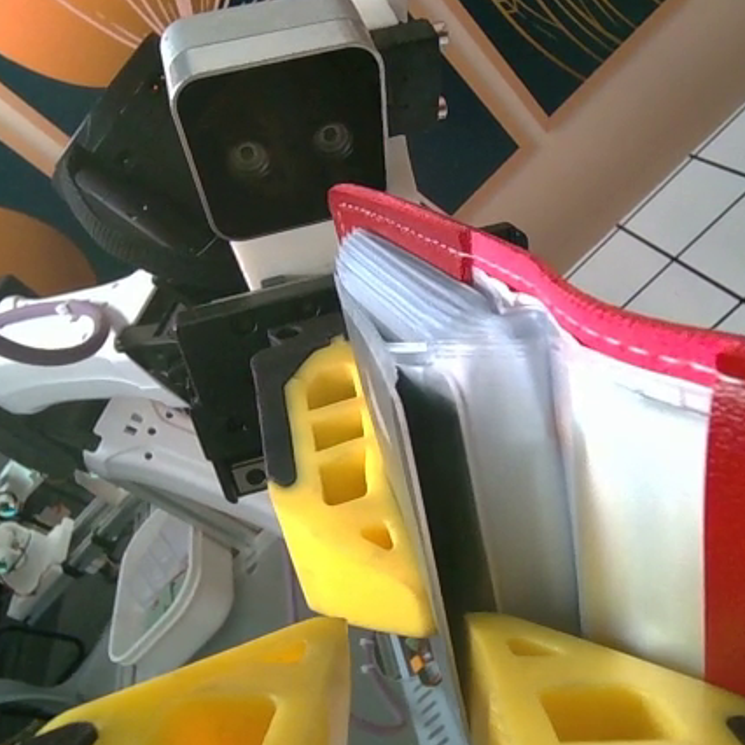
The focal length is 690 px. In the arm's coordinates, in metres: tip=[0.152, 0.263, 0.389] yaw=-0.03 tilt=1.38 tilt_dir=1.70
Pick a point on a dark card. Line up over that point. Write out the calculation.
Dark card: pixel (446, 492)
Where the gripper would land: right of the picture
Error right in the picture ≈ 0.017 m, ignoring height (the point only appears left of the landing spot because of the viewpoint)
Error up in the picture ≈ 0.013 m
Picture right, in the arm's axes = (cos(yaw), sin(yaw)) = (cos(-0.03), sin(-0.03)) = (1.000, -0.030)
Picture up, in the arm's axes = (-sin(yaw), cos(yaw)) = (0.030, 1.000)
Move = error right · picture right + error up · picture up = 0.017 · (1.000, -0.030) + 0.013 · (0.030, 1.000) = (0.017, 0.012) m
New position = tip + move = (0.152, 0.263) + (0.017, 0.012) = (0.169, 0.275) m
Length of the move = √(0.017² + 0.012²) = 0.021 m
Lined up already (within 0.02 m)? 0.021 ≥ 0.02, so no
